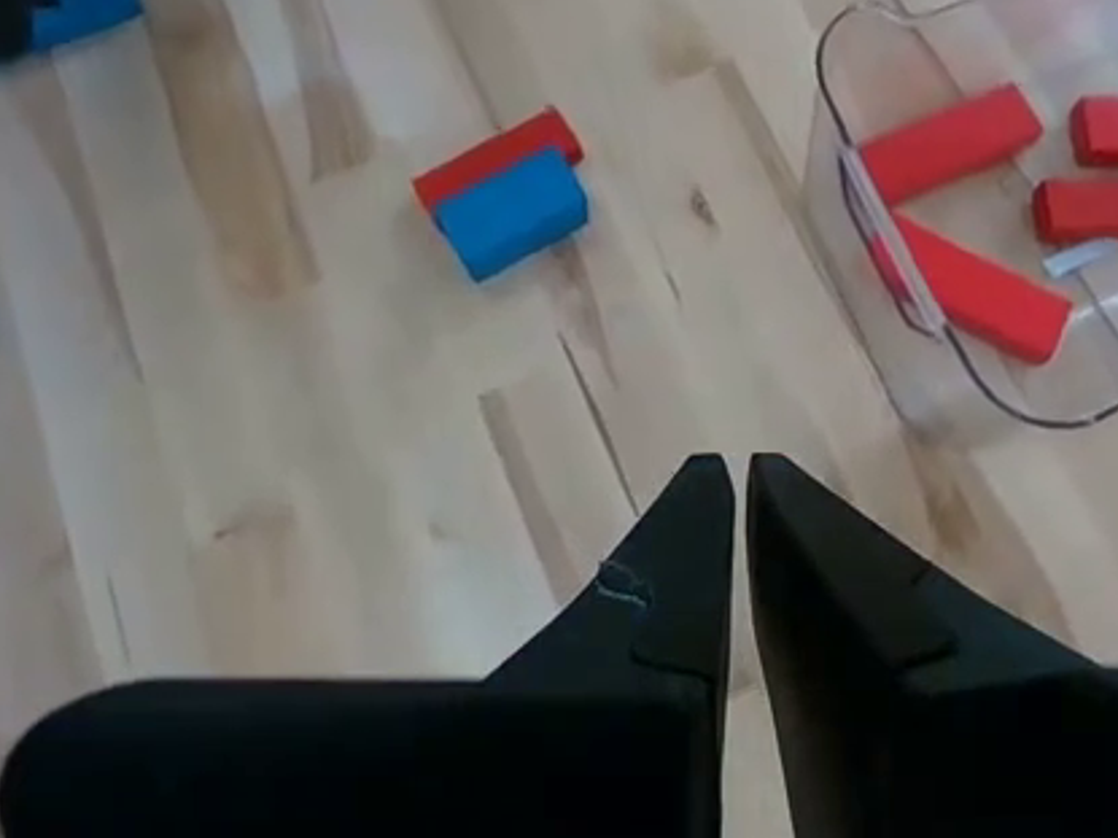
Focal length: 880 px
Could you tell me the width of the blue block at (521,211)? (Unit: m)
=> 0.037 metres
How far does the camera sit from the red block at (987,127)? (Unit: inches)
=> 15.9 inches
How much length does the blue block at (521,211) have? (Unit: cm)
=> 6.0 centimetres
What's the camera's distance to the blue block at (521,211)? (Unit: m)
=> 0.376 metres
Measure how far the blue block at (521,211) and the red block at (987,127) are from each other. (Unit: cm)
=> 21.6 centimetres
